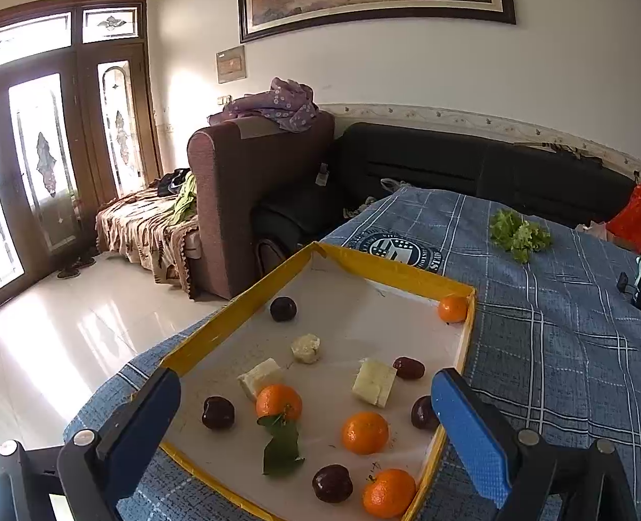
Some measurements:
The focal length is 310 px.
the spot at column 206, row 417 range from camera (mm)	215
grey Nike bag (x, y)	Not in frame
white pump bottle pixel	White pump bottle not visible
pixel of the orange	column 364, row 431
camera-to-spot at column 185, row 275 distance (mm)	1650
